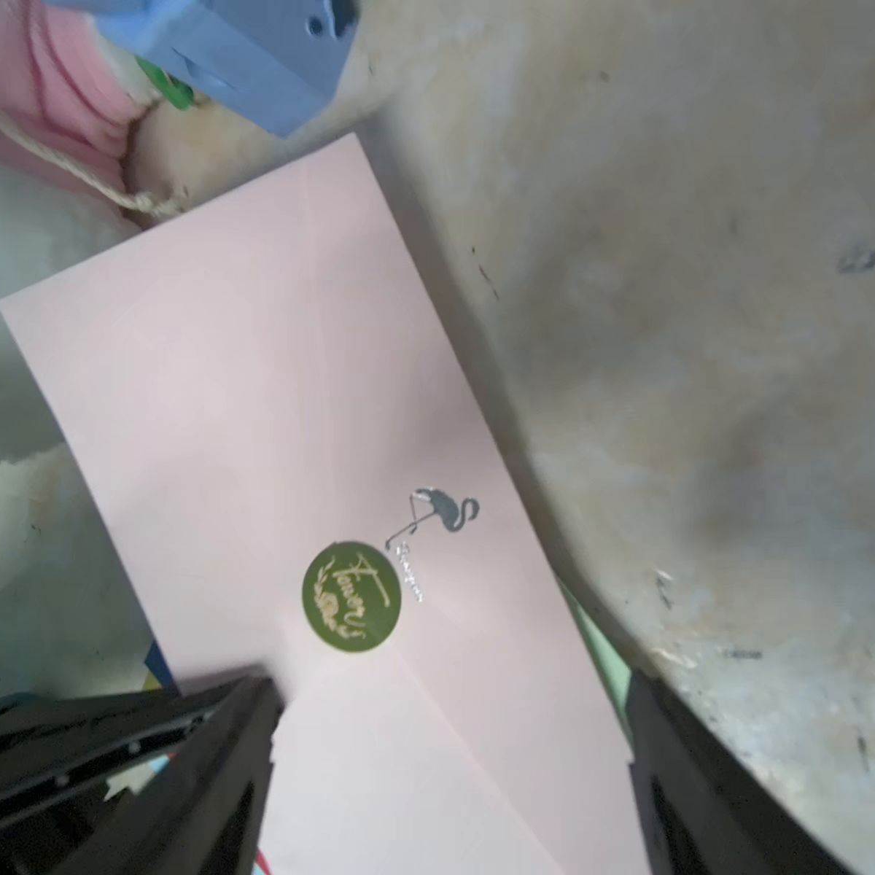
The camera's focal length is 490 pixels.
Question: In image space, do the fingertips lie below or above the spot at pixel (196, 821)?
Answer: above

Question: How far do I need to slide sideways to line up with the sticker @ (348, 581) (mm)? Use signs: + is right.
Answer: -25

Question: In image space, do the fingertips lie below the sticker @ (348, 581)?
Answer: yes

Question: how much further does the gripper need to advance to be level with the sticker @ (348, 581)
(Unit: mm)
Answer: 42

